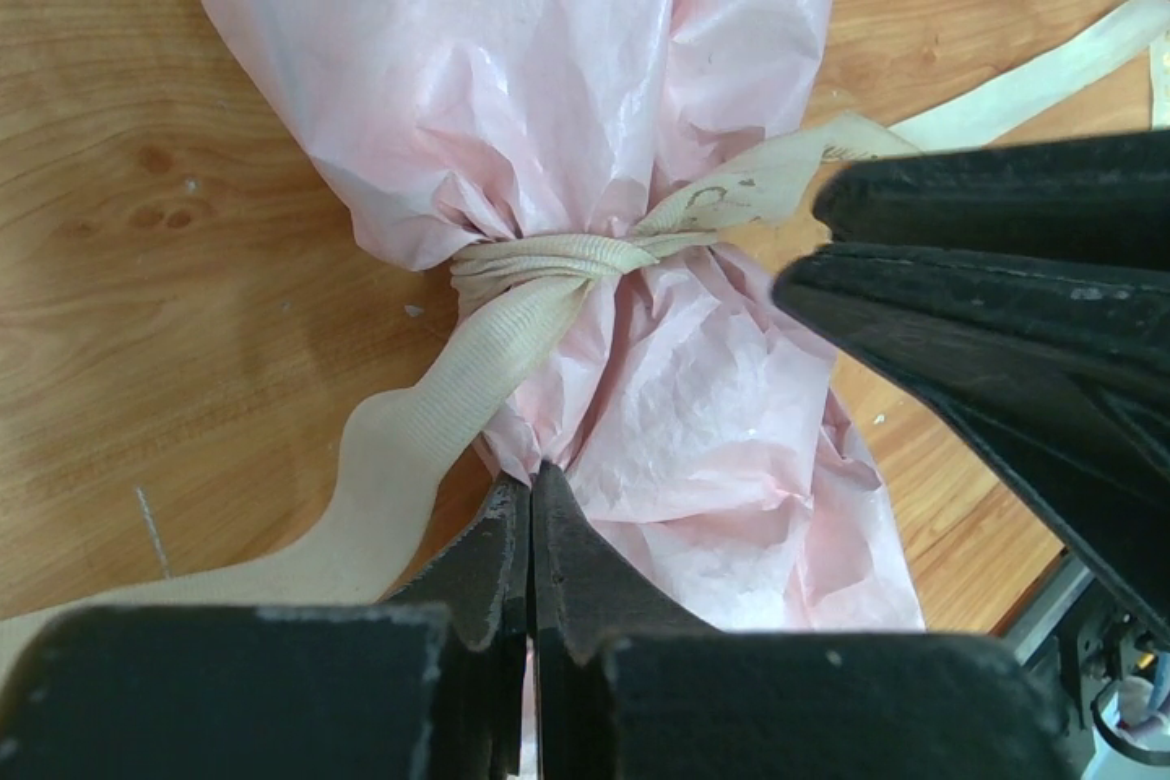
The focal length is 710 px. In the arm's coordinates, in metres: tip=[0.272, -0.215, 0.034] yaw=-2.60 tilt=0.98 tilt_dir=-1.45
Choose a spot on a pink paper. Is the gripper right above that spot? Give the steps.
Pink paper: at (514, 117)
Where the gripper would land: (474, 464)
Gap right in the image ≈ -0.022 m (measured parallel to the ground, though from here the point appears right of the landing spot)
Gap up in the image ≈ 0.063 m
Image right, in the arm's axes = (cos(yaw), sin(yaw)) = (cos(-2.60), sin(-2.60)) = (-0.857, -0.516)
Image up, in the arm's axes = (-sin(yaw), cos(yaw)) = (0.516, -0.857)
Move = gap right · image right + gap up · image up = -0.022 · (-0.857, -0.516) + 0.063 · (0.516, -0.857) = (0.051, -0.043) m
Target = tip + move = (0.272, -0.215) + (0.051, -0.043) = (0.323, -0.258) m
Distance to move = √(0.051² + (-0.043)²) = 0.067 m
Lined up (within 0.02 m)? 0.067 ≥ 0.02, so no
